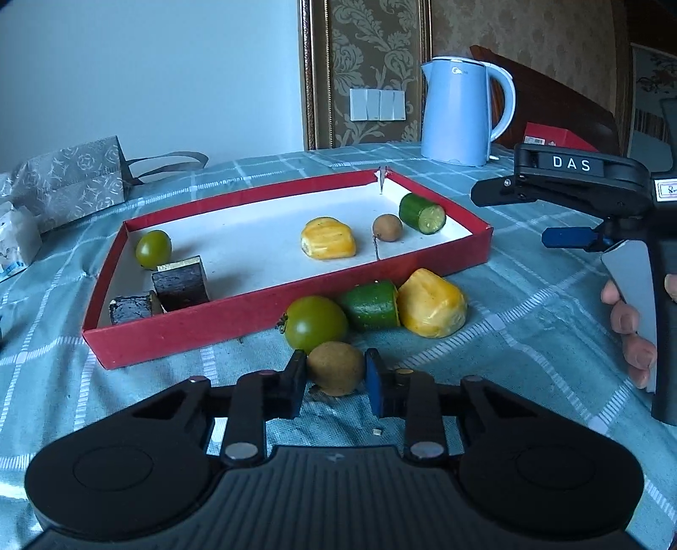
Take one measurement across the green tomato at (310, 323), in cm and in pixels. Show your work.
True size ≈ 3.4 cm
Endpoints: (284, 333), (343, 311)
Apparent size = √((343 - 284)² + (333 - 311)²) = 63 px
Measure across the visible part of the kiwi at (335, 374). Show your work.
True size ≈ 2.6 cm
Endpoints: (335, 341), (335, 397)
Apparent size = 397 - 341 = 56 px
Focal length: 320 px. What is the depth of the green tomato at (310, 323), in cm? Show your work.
Distance from the camera = focal length × true size / apparent size = 320 × 3.4 / 63 = 17.3 cm
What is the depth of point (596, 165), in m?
0.115
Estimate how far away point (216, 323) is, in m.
0.175
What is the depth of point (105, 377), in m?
0.157
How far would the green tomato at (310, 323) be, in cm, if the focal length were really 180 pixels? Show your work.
Distance from the camera = focal length × true size / apparent size = 180 × 3.4 / 63 = 9.7 cm
